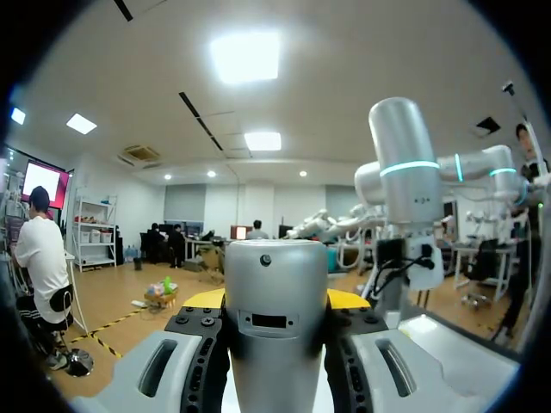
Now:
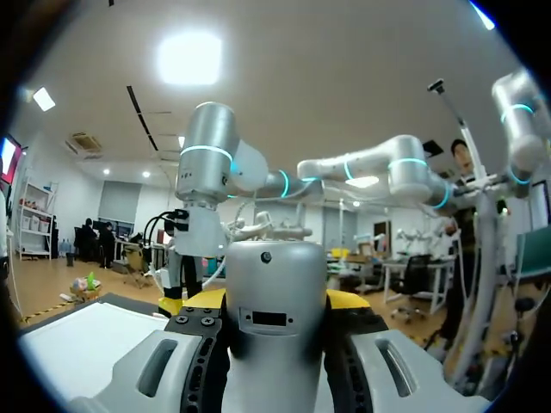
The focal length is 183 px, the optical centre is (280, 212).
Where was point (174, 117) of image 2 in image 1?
[238, 116]
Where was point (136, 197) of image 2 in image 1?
[203, 196]
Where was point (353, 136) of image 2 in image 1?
hidden
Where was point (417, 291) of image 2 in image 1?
[485, 277]
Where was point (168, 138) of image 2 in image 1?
[232, 136]
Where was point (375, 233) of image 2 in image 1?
[445, 215]
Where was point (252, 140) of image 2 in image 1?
[322, 130]
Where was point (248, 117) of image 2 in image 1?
[316, 107]
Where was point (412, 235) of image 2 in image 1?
[479, 217]
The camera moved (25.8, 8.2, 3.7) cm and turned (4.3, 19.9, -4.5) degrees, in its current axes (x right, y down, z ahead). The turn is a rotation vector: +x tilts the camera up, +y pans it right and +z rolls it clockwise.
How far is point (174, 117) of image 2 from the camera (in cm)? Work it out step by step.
In image 1: (238, 116)
Lens distortion: too large to triangulate
Depth ≈ 202.6 cm
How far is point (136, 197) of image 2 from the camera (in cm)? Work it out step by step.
In image 1: (203, 196)
Lens distortion: too large to triangulate
Depth ≈ 394.3 cm
